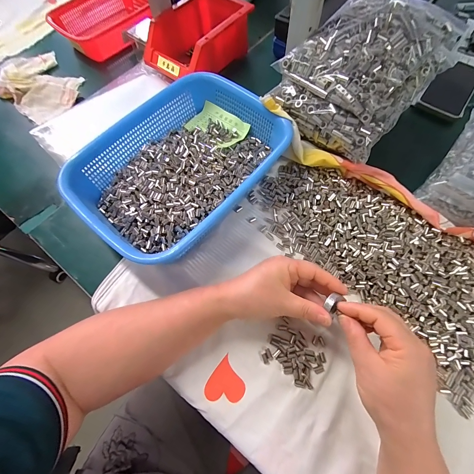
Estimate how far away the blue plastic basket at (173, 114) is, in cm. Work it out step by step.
Edge pixels: (99, 236), (246, 89)
Real size ≈ 29.8 cm
Apparent size = √((246 − 99)² + (236 − 89)²) = 208 px
Focal length ≈ 250 px
Distance from the camera = focal length × real size / apparent size = 250 × 29.8 / 208 = 35.8 cm
